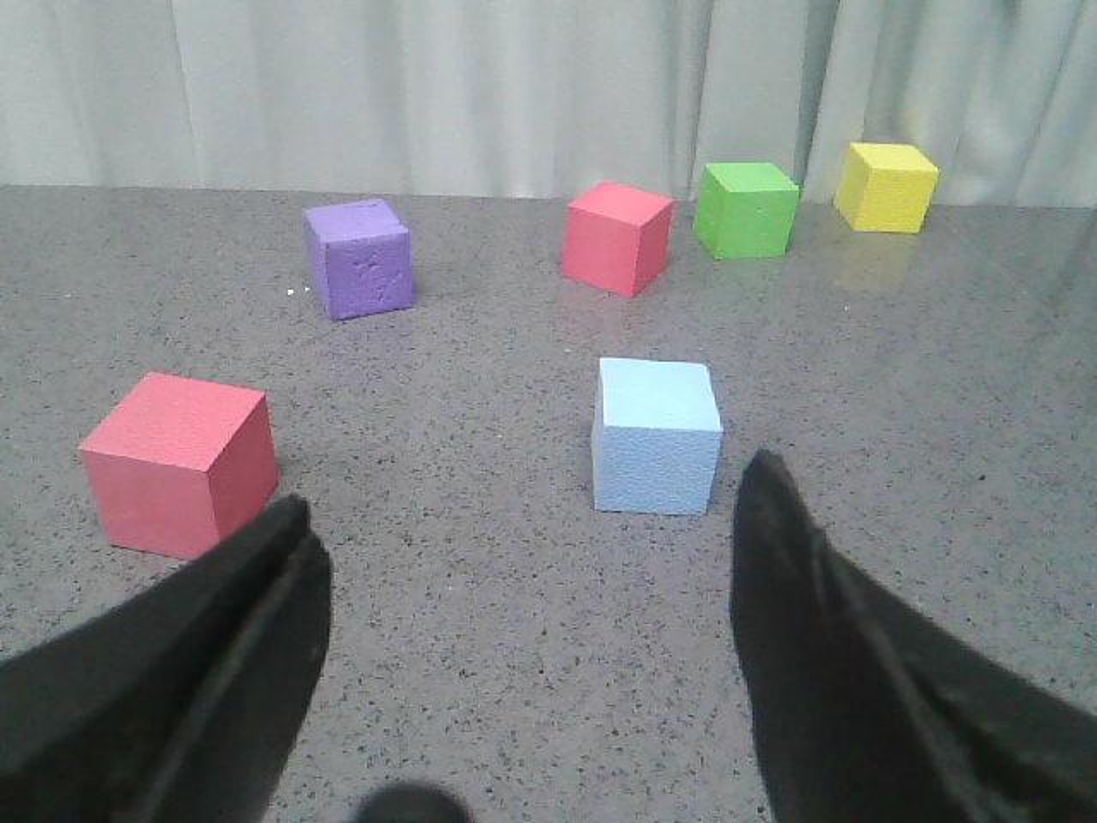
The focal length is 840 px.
Prompt: the red cube at pixel 180,463, width
Response: roughly 4 inches

Prompt: How far does the red cube at pixel 180,463 lie from the point of view of this shot?
Response: roughly 14 inches

